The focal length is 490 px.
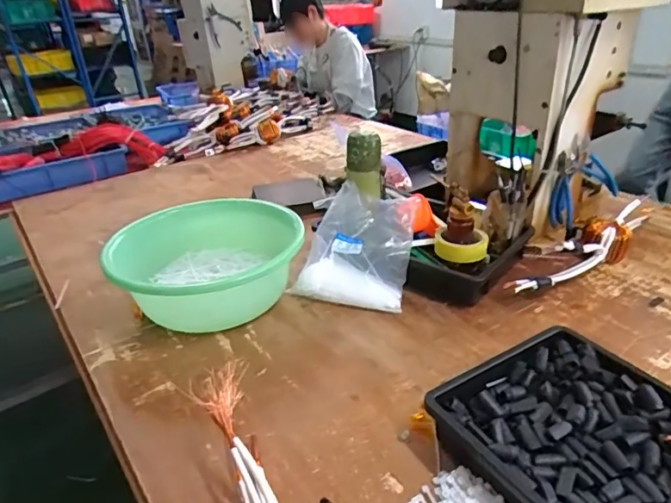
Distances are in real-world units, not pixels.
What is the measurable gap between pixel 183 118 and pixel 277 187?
0.60 meters

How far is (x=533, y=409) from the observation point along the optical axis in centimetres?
57.0

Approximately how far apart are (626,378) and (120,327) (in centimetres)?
73.9

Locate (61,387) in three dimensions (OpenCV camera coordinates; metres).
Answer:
(-0.876, 0.435, 1.629)

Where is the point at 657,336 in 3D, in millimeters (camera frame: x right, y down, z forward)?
(484, 127, 722)

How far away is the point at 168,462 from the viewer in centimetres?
58.7

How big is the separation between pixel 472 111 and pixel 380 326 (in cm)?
52.0

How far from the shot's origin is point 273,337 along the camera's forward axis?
787 mm

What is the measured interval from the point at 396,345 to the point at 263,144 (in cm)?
113.9

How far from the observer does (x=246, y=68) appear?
195.7cm

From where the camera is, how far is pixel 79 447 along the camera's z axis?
4.901ft

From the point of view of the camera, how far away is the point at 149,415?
2.146 feet

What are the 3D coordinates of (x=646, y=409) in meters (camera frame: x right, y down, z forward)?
(0.346, 0.176, 0.534)

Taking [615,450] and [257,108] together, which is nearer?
[615,450]

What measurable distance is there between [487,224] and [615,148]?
112.1 cm

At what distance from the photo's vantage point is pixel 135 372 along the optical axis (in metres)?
0.71

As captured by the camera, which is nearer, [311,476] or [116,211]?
[311,476]

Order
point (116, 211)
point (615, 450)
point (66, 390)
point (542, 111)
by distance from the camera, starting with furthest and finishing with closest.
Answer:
1. point (66, 390)
2. point (116, 211)
3. point (542, 111)
4. point (615, 450)

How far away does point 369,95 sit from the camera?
7.614 ft

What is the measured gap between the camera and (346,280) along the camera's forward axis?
33.41 inches

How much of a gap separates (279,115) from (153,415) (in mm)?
1304

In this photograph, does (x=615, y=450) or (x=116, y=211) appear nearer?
(x=615, y=450)

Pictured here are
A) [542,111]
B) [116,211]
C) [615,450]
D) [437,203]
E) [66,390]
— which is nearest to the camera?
[615,450]
